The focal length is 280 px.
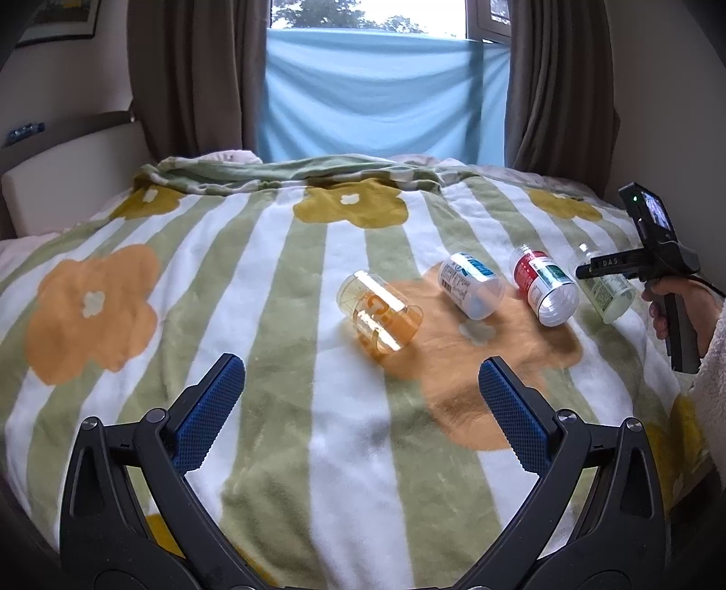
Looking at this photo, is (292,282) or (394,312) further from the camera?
(292,282)

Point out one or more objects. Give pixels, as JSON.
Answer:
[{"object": "pale green-labelled cup", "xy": [606, 295]}]

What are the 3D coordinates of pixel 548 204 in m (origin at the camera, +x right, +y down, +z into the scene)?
(0.460, -0.185, 0.557)

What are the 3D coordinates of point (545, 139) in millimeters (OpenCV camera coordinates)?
(773, -591, 880)

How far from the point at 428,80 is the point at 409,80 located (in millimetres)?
81

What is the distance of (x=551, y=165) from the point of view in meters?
0.95

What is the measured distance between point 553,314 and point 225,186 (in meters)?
0.74

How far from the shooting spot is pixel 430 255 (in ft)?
1.44

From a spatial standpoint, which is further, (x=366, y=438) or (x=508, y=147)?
(x=508, y=147)

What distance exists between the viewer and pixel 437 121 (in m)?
1.03

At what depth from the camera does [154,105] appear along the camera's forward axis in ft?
2.26

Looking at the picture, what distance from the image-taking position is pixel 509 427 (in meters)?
0.08

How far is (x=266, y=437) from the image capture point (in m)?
0.20

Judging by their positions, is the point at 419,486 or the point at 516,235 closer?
the point at 419,486

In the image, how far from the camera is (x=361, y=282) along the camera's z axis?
11.42 inches

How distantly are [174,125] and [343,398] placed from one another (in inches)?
44.43

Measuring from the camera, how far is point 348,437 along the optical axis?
0.20m

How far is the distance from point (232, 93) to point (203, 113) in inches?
4.86
